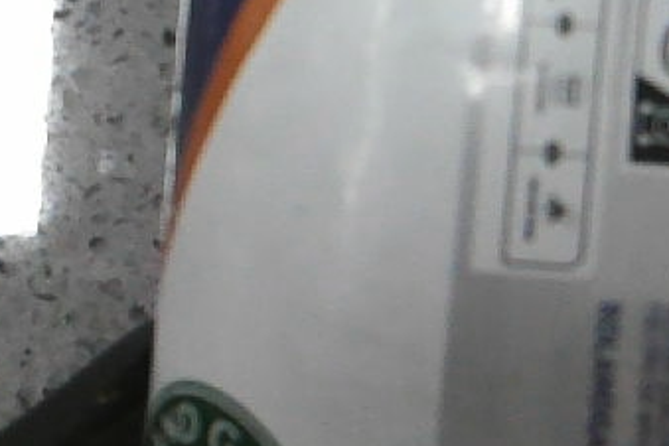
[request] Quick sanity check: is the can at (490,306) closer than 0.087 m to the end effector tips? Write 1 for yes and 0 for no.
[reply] 1
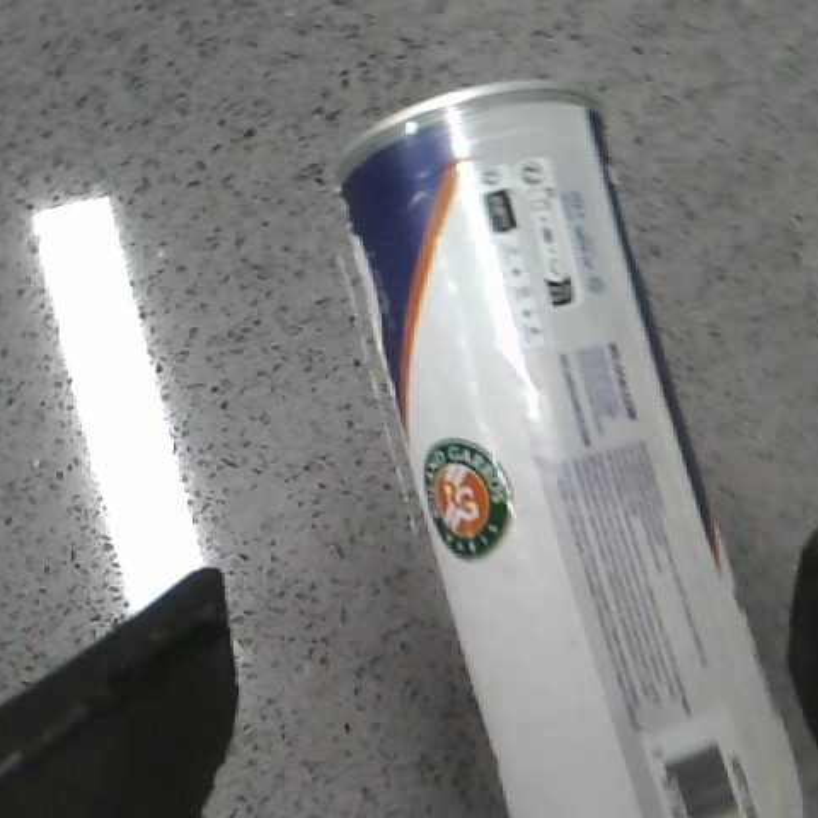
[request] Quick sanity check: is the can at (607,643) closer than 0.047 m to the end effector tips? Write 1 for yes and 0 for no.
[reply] 0
